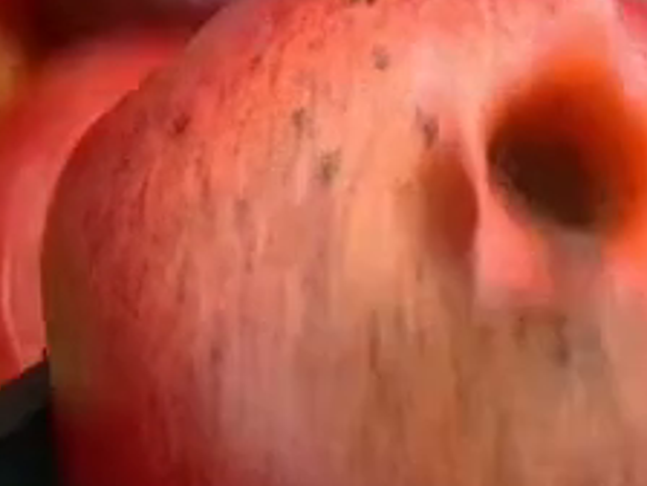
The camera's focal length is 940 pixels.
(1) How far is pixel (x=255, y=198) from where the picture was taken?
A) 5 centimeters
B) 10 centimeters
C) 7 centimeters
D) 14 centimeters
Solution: C
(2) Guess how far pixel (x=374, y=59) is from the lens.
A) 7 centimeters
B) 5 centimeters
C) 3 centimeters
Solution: A
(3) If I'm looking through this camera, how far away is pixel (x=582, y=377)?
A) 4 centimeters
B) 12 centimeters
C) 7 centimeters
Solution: C
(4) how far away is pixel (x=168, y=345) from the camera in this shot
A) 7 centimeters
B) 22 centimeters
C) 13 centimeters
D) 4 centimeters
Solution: A
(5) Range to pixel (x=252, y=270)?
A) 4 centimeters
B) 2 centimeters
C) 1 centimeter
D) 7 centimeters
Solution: D
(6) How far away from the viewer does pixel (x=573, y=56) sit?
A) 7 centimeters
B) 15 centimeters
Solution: A
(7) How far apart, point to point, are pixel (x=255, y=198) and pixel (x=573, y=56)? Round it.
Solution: 3 centimeters
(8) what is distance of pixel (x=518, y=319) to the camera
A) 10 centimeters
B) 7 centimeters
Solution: B
